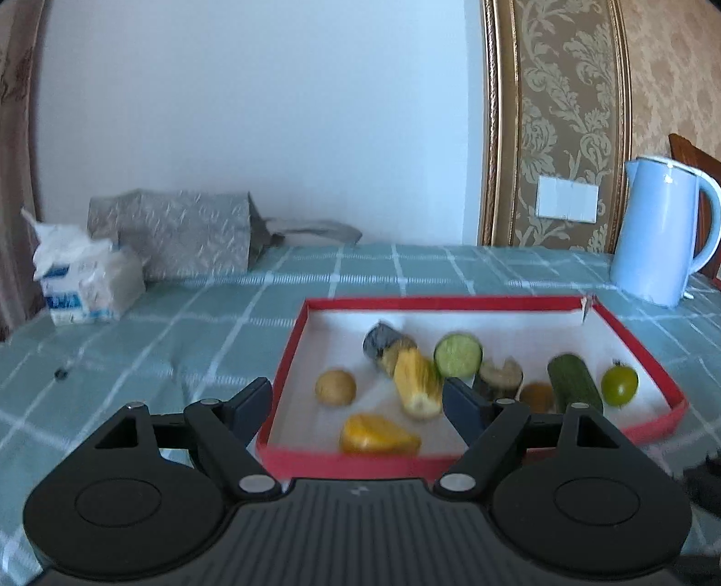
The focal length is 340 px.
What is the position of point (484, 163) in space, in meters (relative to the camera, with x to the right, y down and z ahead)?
(0.247, -0.259, 0.617)

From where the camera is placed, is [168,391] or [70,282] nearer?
[168,391]

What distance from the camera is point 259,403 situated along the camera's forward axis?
0.122m

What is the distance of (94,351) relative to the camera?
28.8 cm

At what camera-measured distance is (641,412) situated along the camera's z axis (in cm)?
20.1

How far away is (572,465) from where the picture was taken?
5.7 cm

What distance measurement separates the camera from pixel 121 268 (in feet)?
1.189

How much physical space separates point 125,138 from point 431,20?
0.794 m

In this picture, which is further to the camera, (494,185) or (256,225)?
(494,185)

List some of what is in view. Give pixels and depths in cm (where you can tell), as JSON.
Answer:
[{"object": "pale blue kettle", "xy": [659, 235]}, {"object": "small yellowish round fruit", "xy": [335, 386], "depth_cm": 23.0}, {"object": "tissue pack", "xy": [83, 280], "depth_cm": 32.0}, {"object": "yellow wedge", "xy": [378, 436], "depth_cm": 18.1}, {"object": "red-rimmed tray", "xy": [453, 304], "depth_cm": 33.6}, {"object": "cut cucumber", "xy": [458, 354], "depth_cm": 22.0}]

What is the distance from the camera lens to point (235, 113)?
66.0 cm

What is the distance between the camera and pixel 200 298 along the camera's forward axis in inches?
16.13

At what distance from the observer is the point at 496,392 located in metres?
0.210

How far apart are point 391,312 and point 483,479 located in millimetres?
277

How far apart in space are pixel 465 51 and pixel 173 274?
74.8cm

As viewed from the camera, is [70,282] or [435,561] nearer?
[435,561]

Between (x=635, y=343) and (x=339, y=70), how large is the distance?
72.4 centimetres

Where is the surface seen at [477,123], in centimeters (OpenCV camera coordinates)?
(24.3, -35.6, 62.4)
